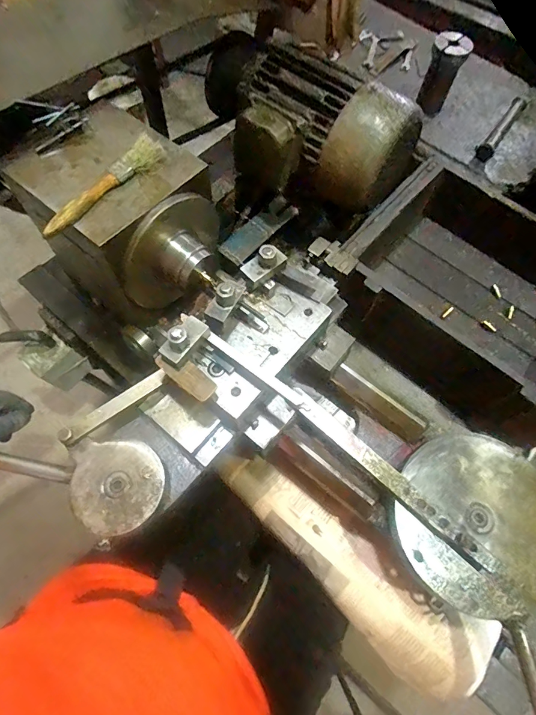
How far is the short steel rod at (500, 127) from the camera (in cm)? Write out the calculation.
Edges: (525, 99), (477, 160)
Physical size parallel to the image plane ≈ 14.4 cm
Size in pixels = √((525 - 477)² + (160 - 99)²) = 78 px
Focal length ≈ 390 px
Distance = focal length · physical size / size in pixels = 390 · 14.4 / 78 = 72.0 cm
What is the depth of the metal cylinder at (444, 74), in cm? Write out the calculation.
Edges: (464, 34), (422, 111)
Physical size parallel to the image plane ≈ 16.1 cm
Size in pixels = √((464 - 422)² + (111 - 34)²) = 88 px
Distance = focal length · physical size / size in pixels = 390 · 16.1 / 88 = 71.4 cm
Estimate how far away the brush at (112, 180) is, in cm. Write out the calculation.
Edges: (47, 238), (154, 141)
Physical size parallel to the image plane ≈ 14.8 cm
Size in pixels = √((154 - 47)² + (238 - 141)²) = 144 px
Distance = focal length · physical size / size in pixels = 390 · 14.8 / 144 = 40.1 cm
